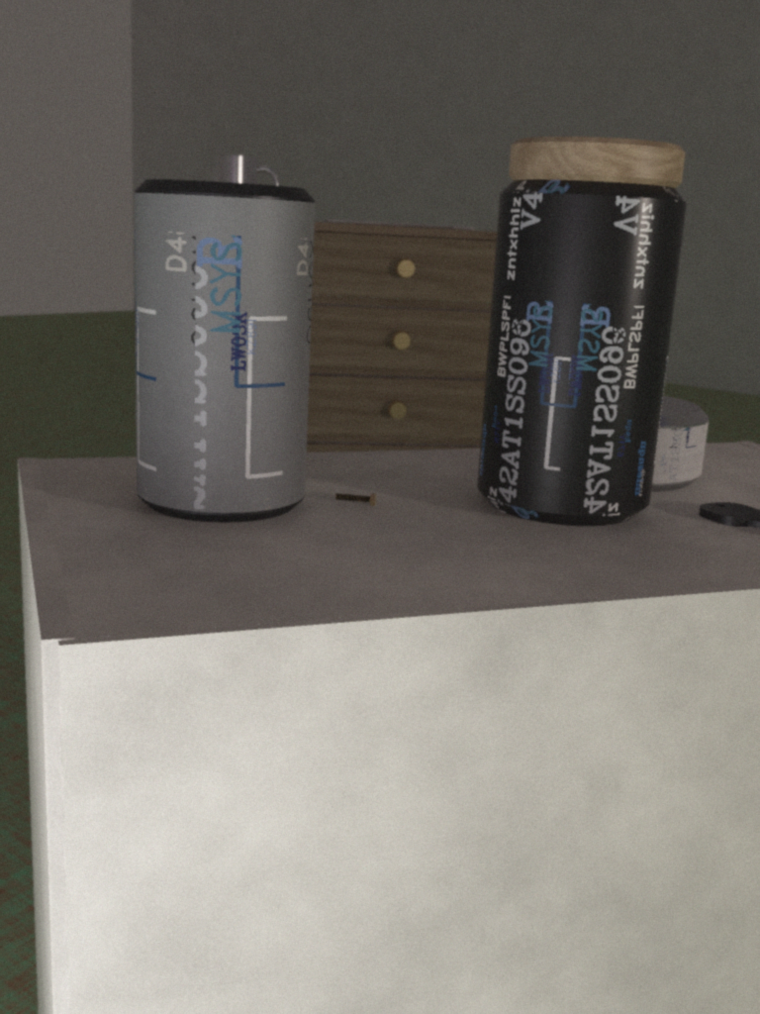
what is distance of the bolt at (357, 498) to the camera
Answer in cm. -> 43.2
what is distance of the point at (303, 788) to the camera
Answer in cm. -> 31.5
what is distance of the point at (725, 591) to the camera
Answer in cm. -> 35.0
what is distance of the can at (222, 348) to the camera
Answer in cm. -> 37.6
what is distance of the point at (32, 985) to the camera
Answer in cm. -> 74.4
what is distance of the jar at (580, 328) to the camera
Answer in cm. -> 39.3
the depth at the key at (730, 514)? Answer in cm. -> 43.4
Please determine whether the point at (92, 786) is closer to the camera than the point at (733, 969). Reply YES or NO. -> YES
